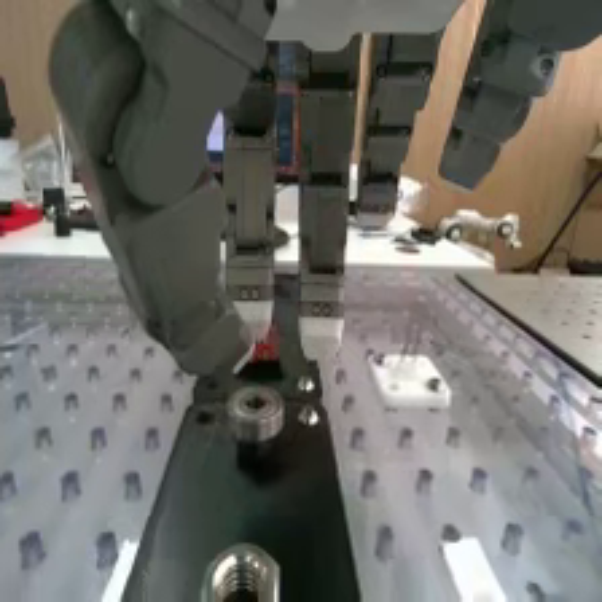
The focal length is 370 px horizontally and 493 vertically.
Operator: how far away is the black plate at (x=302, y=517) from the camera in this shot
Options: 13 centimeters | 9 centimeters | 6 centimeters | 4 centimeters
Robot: 13 centimeters
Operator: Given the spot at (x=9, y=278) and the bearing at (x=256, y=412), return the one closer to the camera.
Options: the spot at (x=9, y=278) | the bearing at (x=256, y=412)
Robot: the bearing at (x=256, y=412)
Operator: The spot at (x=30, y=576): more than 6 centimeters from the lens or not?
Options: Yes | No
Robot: Yes
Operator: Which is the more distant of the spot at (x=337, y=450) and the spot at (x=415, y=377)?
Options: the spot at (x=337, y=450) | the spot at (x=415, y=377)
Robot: the spot at (x=415, y=377)
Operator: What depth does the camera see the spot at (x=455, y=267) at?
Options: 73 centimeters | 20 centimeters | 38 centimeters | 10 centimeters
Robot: 73 centimeters
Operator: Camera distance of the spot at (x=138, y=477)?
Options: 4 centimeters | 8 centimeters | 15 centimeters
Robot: 15 centimeters
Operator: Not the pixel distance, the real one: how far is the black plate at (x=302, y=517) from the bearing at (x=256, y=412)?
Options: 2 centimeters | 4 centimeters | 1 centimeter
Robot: 4 centimeters
